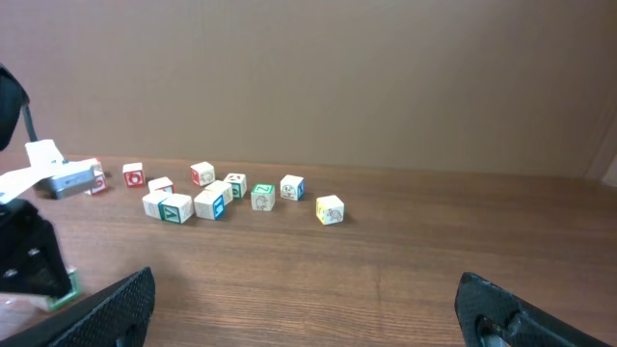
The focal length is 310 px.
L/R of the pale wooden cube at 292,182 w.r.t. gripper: left
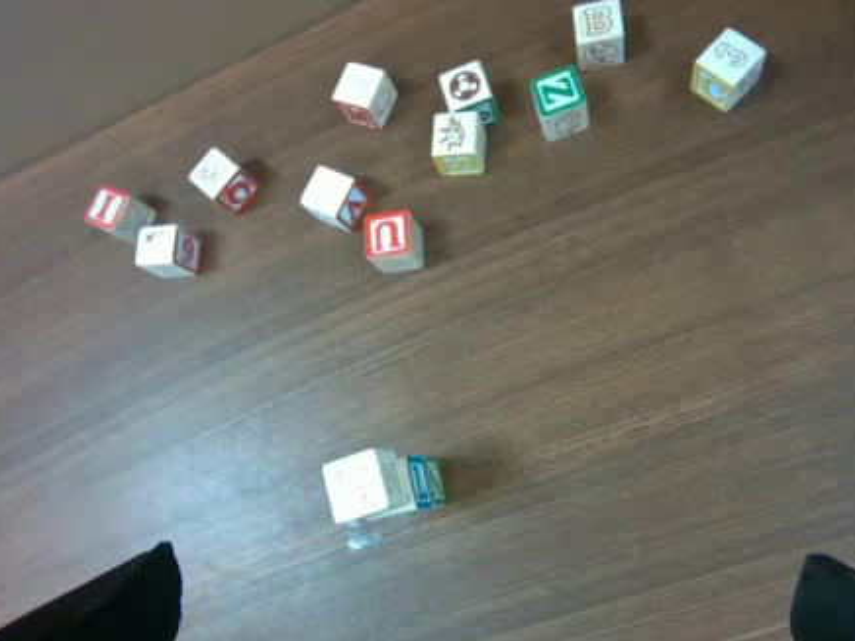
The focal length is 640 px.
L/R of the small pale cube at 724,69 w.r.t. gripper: right
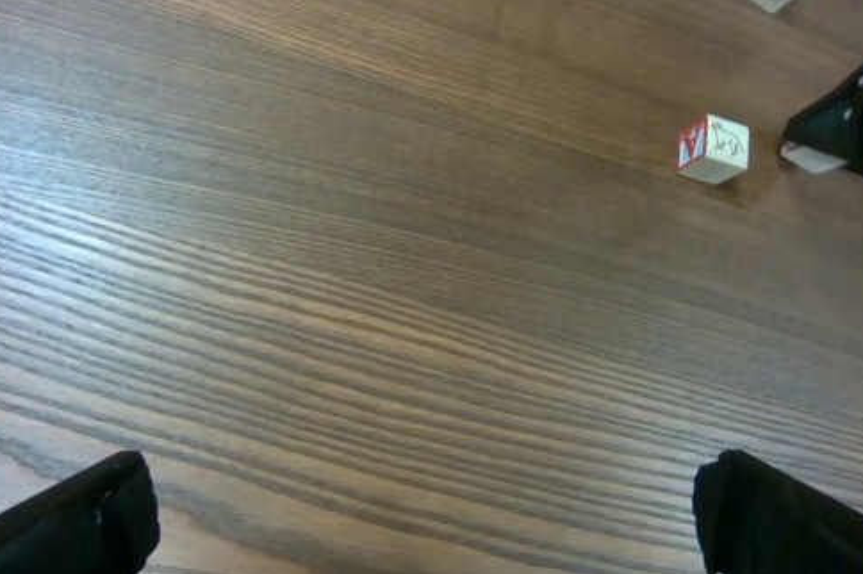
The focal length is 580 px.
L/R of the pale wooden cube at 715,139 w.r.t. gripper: right
